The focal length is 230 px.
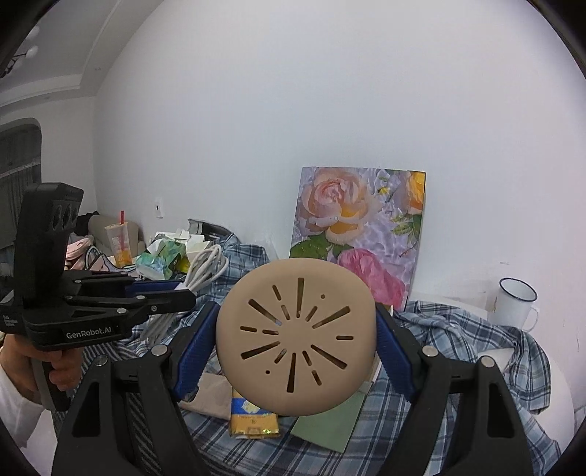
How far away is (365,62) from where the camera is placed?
15.78 inches

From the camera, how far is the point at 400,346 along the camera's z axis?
7.3cm

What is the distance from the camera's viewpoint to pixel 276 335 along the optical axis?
9.5cm

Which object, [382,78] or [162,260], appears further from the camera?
[162,260]

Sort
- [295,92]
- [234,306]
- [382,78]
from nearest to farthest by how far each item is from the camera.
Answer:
1. [234,306]
2. [382,78]
3. [295,92]

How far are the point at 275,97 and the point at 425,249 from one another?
0.57 metres

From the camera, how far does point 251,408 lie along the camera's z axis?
213mm

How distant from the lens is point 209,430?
0.20m

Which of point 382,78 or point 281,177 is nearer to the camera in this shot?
point 382,78

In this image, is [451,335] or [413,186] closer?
[451,335]

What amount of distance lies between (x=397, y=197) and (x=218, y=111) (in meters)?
0.65

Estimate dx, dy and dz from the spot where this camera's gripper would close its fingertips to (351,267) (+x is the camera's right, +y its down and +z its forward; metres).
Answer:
(0.127, 0.013, 0.346)

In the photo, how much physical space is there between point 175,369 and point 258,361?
0.04 metres

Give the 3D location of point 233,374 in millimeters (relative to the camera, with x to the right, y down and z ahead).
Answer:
(-27, 60, 89)

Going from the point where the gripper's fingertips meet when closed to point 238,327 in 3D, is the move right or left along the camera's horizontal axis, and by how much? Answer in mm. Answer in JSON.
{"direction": "left", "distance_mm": 26}

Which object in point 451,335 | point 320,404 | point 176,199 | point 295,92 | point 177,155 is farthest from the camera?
point 176,199

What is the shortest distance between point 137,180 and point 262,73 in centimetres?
104.1

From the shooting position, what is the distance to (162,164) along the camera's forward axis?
912 millimetres

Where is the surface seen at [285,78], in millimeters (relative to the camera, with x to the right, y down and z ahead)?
(-20, -475, 515)

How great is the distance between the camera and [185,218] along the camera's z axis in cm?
90.5

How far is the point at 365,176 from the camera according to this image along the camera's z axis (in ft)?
1.49

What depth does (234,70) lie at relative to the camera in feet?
1.91

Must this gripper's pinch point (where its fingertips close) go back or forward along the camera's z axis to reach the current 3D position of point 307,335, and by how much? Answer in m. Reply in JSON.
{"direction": "back", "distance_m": 0.035}

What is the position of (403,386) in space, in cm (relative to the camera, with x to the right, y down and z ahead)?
(4.1, 5.2, 6.3)

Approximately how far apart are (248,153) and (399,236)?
1.627 feet

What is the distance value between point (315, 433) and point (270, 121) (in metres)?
0.70

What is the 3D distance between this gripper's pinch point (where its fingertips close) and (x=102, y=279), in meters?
0.17
